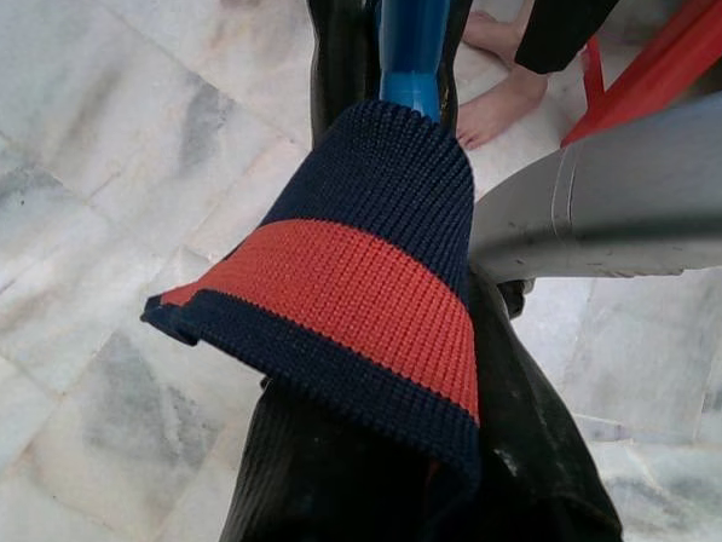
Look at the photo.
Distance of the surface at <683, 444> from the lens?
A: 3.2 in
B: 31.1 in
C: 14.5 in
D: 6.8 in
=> B
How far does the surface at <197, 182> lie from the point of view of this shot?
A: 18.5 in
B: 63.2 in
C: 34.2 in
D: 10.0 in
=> C
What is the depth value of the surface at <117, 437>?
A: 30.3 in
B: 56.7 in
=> A
